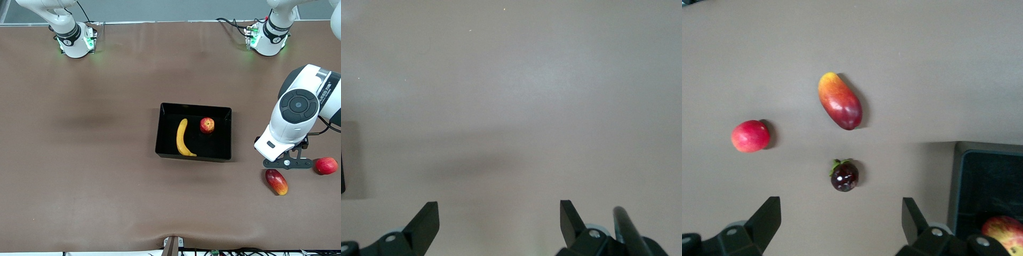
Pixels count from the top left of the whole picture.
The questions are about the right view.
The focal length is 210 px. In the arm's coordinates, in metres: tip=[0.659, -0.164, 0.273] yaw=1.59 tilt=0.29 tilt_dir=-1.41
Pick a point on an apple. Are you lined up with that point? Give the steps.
Apple: pixel (1003, 232)
Spot straight below the gripper: (887, 143)
Offset right in the picture: about 0.199 m
Offset up in the picture: about -0.131 m
Picture right, in the arm's axes = (cos(yaw), sin(yaw)) = (cos(1.59), sin(1.59)) = (-0.019, 1.000)
Picture up, in the arm's axes = (-sin(yaw), cos(yaw)) = (-1.000, -0.019)
Move = offset right * picture right + offset up * picture up = 0.199 * (-0.019, 1.000) + (-0.131) * (-1.000, -0.019) = (0.127, 0.201) m
Target = tip + move = (0.659, -0.164) + (0.127, 0.201) = (0.786, 0.037) m
Length of the move = sqrt(0.127^2 + 0.201^2) = 0.238 m
Lined up (within 0.02 m)? 0.238 >= 0.02, so no
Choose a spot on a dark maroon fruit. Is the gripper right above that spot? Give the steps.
Dark maroon fruit: pixel (844, 176)
Spot straight below the gripper: (887, 143)
Offset right in the picture: about -0.078 m
Offset up in the picture: about -0.061 m
Picture right, in the arm's axes = (cos(yaw), sin(yaw)) = (cos(1.59), sin(1.59)) = (-0.019, 1.000)
Picture up, in the arm's axes = (-sin(yaw), cos(yaw)) = (-1.000, -0.019)
Move = offset right * picture right + offset up * picture up = -0.078 * (-0.019, 1.000) + (-0.061) * (-1.000, -0.019) = (0.062, -0.077) m
Target = tip + move = (0.659, -0.164) + (0.062, -0.077) = (0.721, -0.241) m
Length of the move = sqrt(0.062^2 + (-0.077)^2) = 0.099 m
Lined up (within 0.02 m)? 0.099 >= 0.02, so no
